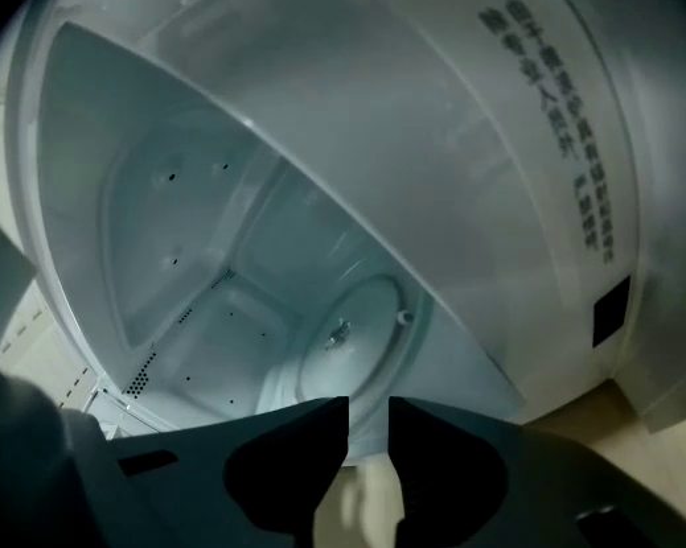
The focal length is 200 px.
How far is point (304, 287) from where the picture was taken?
33.5cm

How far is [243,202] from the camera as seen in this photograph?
0.807 ft

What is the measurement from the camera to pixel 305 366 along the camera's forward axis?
0.789 feet

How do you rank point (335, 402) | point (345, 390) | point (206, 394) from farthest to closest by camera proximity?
point (206, 394) → point (345, 390) → point (335, 402)

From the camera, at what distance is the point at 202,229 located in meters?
0.218

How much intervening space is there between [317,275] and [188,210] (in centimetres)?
19.6

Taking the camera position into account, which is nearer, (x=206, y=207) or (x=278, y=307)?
(x=206, y=207)

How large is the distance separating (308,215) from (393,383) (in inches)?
9.34

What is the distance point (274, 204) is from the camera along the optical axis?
27.6 cm

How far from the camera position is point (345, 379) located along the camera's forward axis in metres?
0.163

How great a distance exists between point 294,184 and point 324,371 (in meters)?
0.237

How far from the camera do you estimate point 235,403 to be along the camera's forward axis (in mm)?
214

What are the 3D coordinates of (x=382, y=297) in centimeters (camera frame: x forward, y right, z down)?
(19.9, 4.0, 2.4)

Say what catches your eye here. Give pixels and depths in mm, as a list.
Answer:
- plate [364, 324]: 196 mm

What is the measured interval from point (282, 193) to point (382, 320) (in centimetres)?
21.5

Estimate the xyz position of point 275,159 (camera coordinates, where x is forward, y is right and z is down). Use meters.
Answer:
(0.230, -0.083, -0.141)

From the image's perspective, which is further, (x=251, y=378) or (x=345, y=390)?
(x=251, y=378)

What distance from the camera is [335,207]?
269 millimetres
